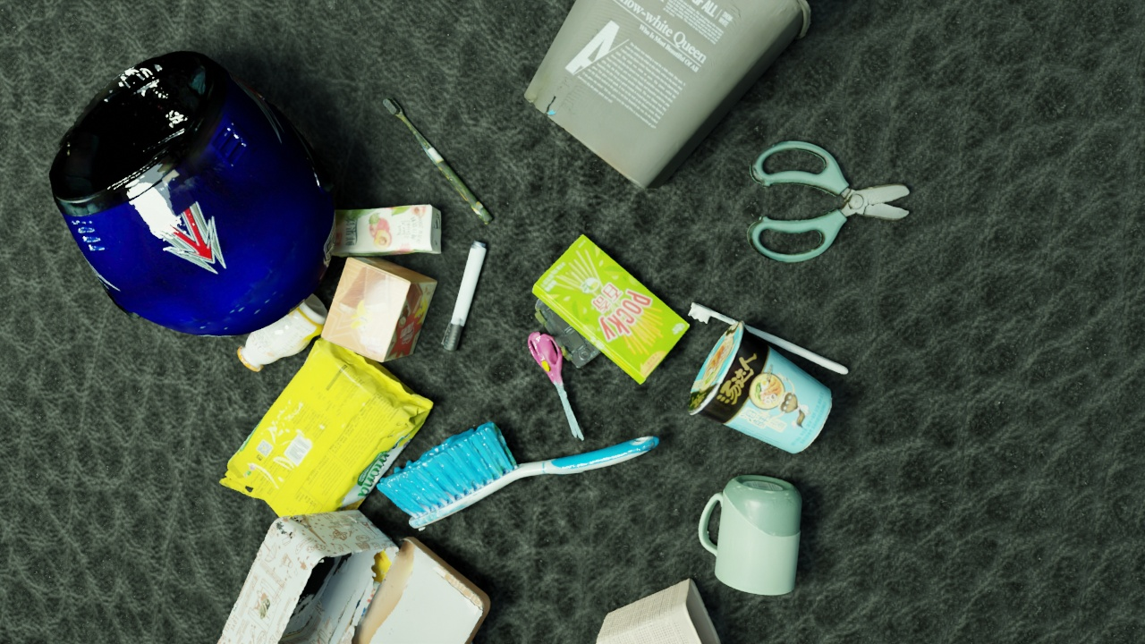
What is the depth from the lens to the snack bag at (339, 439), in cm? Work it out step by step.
Edges: (381, 366), (275, 513)
Real span across the view ≈ 21.1 cm
Span in the image = √((381 - 275)² + (513 - 366)²) = 181 px
Focal length ≈ 820 px
Distance = focal length · real span / span in the image = 820 · 21.1 / 181 = 95.6 cm
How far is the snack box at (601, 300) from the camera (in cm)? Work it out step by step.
Edges: (554, 262), (665, 357)
Real span across the view ≈ 15.8 cm
Span in the image = √((665 - 554)² + (357 - 262)²) = 146 px
Distance = focal length · real span / span in the image = 820 · 15.8 / 146 = 88.7 cm
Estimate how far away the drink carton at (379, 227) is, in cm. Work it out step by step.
Edges: (334, 233), (441, 229)
Real span across the view ≈ 12.2 cm
Span in the image = √((441 - 334)² + (233 - 229)²) = 107 px
Distance = focal length · real span / span in the image = 820 · 12.2 / 107 = 93.5 cm
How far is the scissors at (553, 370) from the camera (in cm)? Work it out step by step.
Edges: (530, 333), (584, 438)
Real span across the view ≈ 13.1 cm
Span in the image = √((584 - 530)² + (438 - 333)²) = 118 px
Distance = focal length · real span / span in the image = 820 · 13.1 / 118 = 91.0 cm
